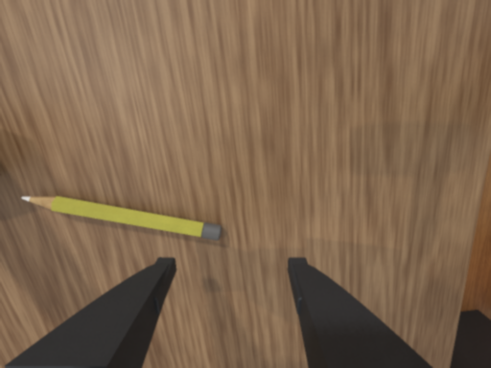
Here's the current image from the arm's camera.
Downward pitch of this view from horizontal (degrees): 73
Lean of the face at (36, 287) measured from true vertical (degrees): 90
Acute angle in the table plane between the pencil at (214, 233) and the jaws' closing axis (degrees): 13
